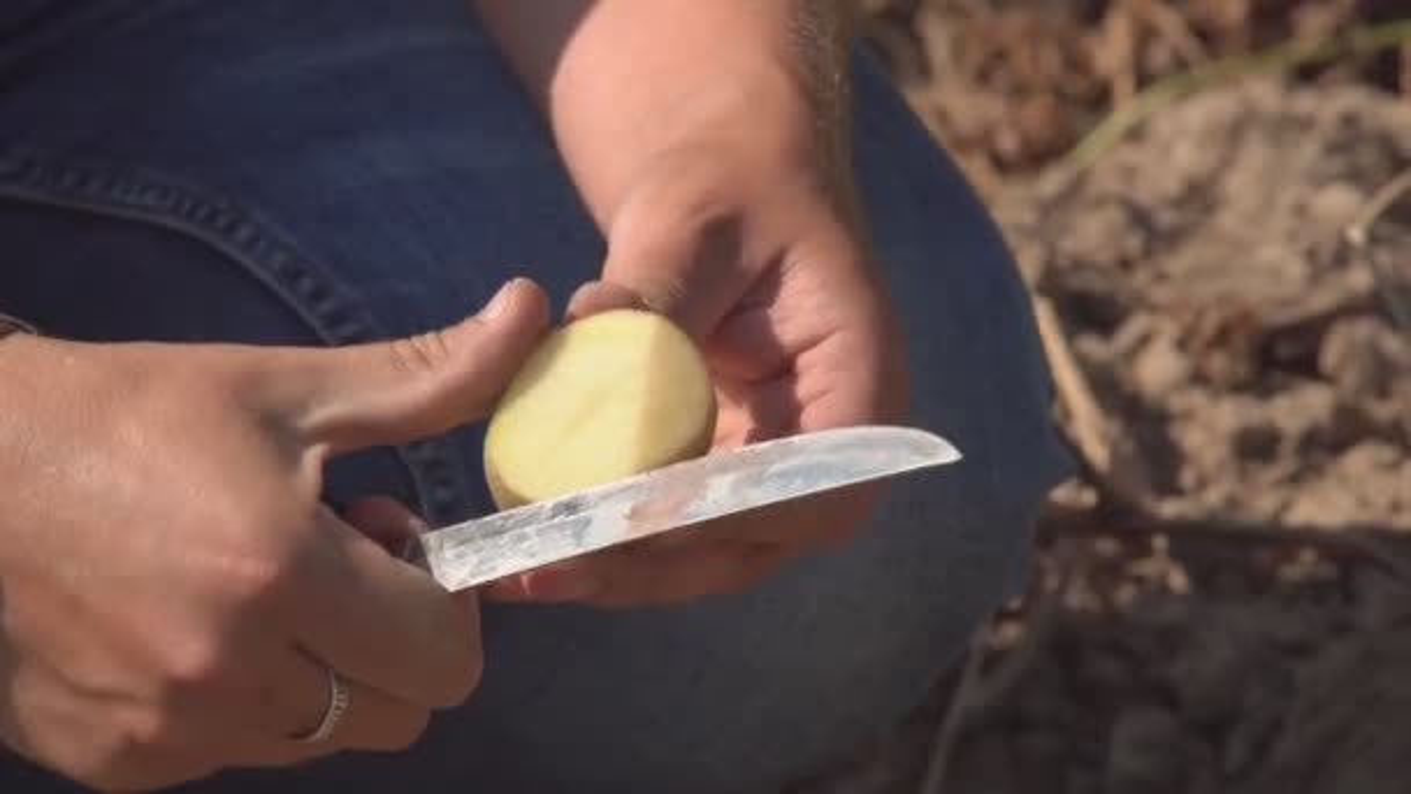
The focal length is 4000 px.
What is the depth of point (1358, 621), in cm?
144.2
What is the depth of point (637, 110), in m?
1.26
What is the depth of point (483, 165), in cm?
132.6
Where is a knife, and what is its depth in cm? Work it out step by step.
Location: (671, 500)
Edge pixels: (411, 560), (945, 439)
Apparent span = sqrt((945 - 411)^2 + (560 - 439)^2) = 548 px
Real span ≈ 14.1 cm
Distance from the camera = focal length * real span / apparent span = 4000 * 14.1 / 548 = 102.9 cm
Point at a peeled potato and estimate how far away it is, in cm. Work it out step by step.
Location: (599, 407)
Edge pixels: (486, 467), (699, 356)
Apparent span = sqrt((699 - 486)^2 + (467 - 356)^2) = 240 px
Real span ≈ 6.5 cm
Distance from the camera = focal length * real span / apparent span = 4000 * 6.5 / 240 = 108.3 cm
